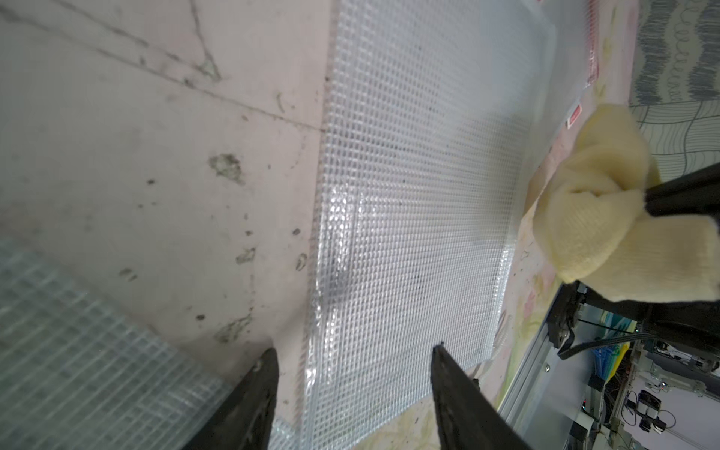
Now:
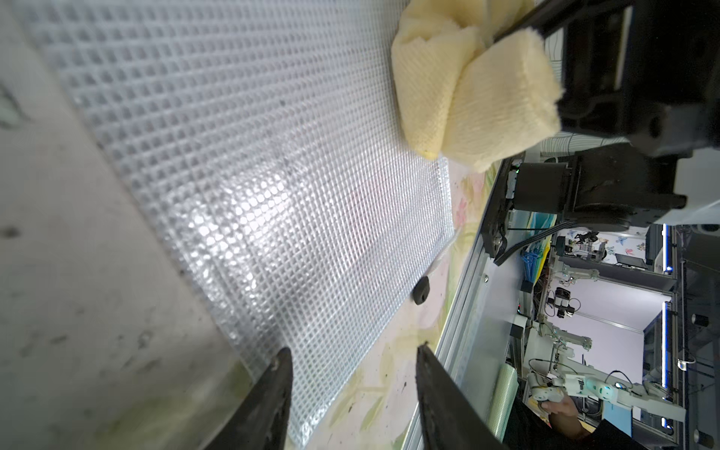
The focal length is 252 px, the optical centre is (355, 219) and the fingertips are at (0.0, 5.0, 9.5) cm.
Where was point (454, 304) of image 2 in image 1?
[512, 387]
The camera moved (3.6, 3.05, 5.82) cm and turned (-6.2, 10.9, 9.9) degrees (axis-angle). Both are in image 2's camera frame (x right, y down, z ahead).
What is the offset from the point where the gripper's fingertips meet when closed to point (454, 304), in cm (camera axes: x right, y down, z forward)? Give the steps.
Same point in image 1: (512, 387)
Lens distortion: small, but non-square pixels can throw off triangulation
Estimated depth ≈ 26.6 cm
Right of the camera ≈ 10.4 cm
Down from the camera ≈ 8.4 cm
Offset = (right, down, depth) - fingertips = (10.4, 8.4, 26.6) - (0.0, 5.0, 9.5) = (10.4, 3.4, 17.1) cm
Between the fingers? no
